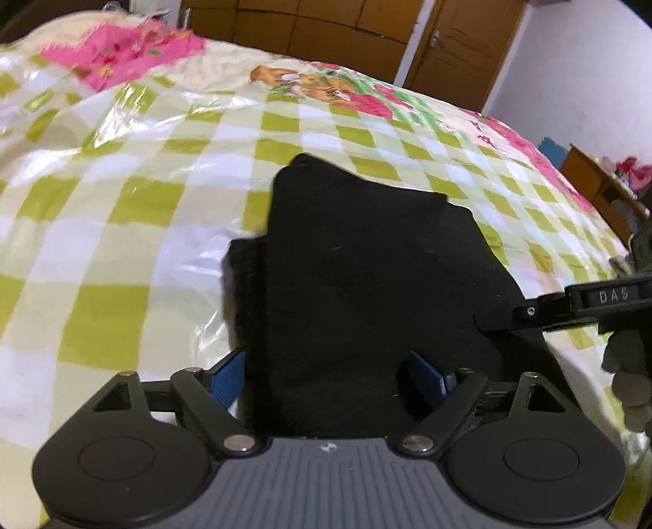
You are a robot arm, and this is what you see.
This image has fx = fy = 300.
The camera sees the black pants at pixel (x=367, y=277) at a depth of 162 millimeters.
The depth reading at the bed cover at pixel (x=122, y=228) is 188 millimeters.
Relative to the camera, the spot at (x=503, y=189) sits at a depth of 461 millimeters.
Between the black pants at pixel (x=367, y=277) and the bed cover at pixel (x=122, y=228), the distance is 181 millimeters.
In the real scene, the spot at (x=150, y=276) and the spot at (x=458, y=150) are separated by 566 millimeters, point to point.
